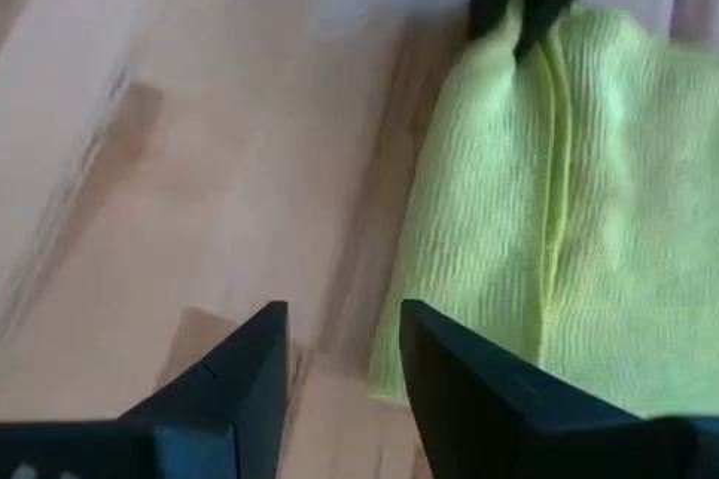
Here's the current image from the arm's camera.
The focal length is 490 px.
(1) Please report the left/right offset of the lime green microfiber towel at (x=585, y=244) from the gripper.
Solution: 81 mm right
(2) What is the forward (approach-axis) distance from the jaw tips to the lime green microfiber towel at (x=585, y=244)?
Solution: 49 mm
